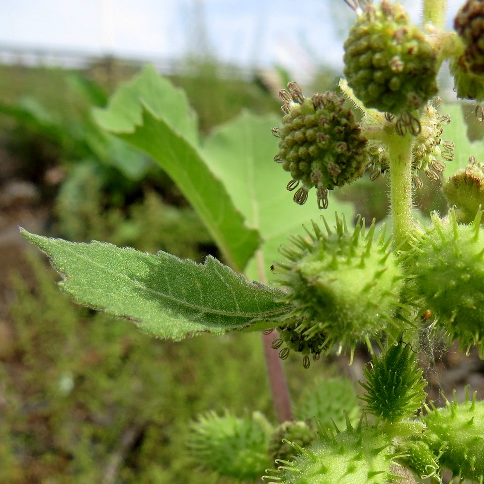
Along the viewing direction, how far away is the green leaf located at <160, 289>? Answer: I'd say 103 mm.
Along the viewing direction, how far away is the point at <317, 468>? Answer: I'd say 101 mm.
Along the viewing direction, how far away is the point at <482, 180>? Answer: I'd say 108 mm.
Along the viewing direction, how far away is the point at <379, 365>? Answer: I'd say 105 mm.
